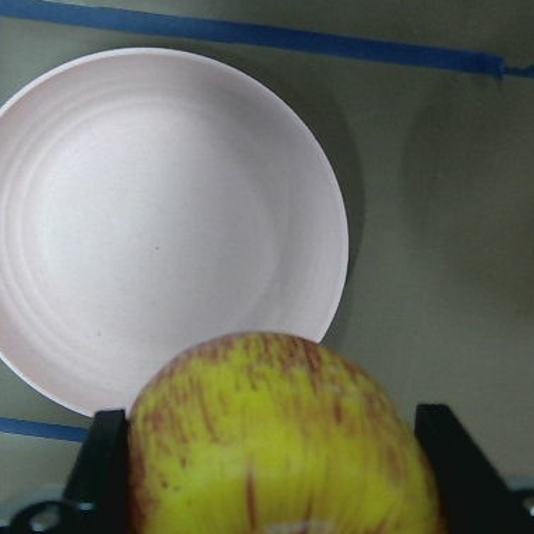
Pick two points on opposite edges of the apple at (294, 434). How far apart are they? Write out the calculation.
Physical size ≈ 5.9 cm
Opposite edges: (128, 434), (413, 434)
Size in the image = 413 - 128 = 285 px
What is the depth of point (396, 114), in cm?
33.0
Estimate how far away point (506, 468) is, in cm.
37.9
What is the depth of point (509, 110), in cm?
32.7
